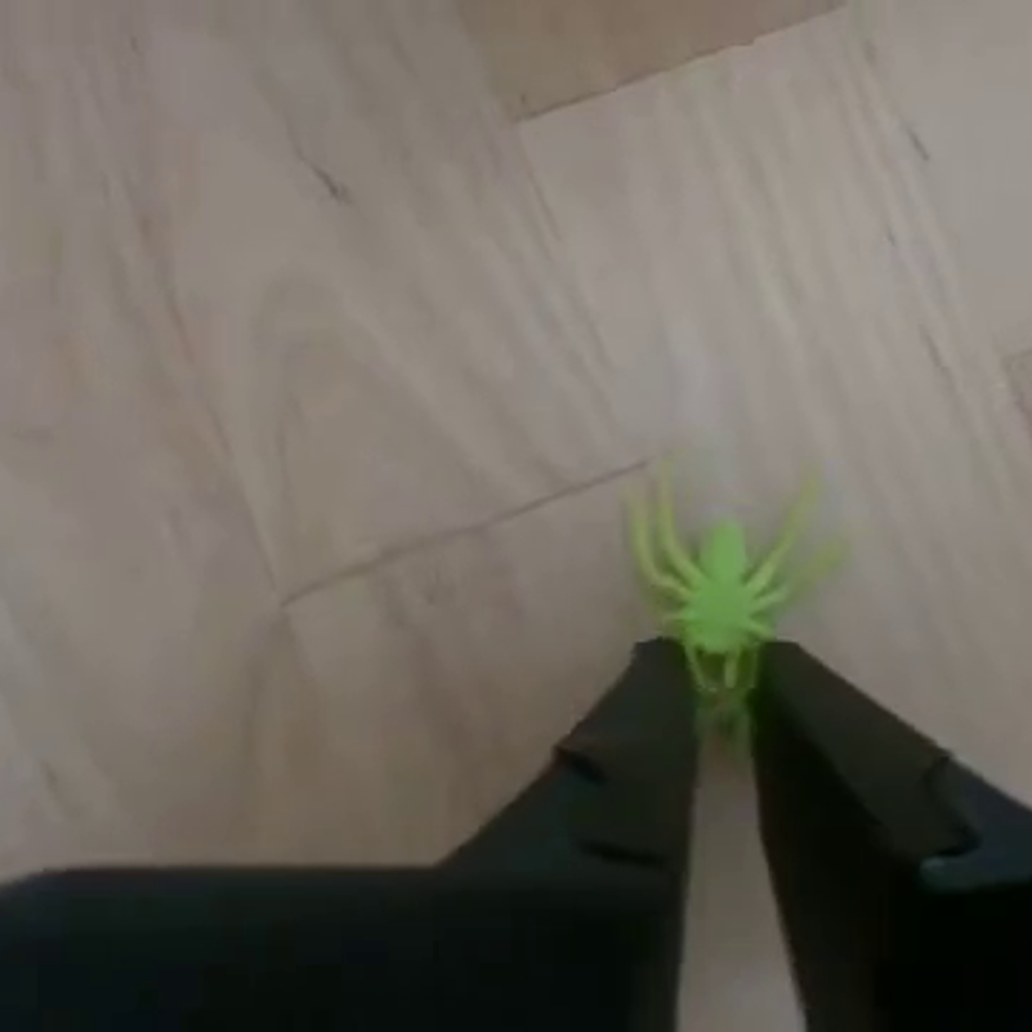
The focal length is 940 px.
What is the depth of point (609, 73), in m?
0.128
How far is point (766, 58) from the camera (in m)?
0.130
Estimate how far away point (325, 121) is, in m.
0.125
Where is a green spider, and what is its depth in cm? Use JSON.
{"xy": [720, 600], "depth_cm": 11.7}
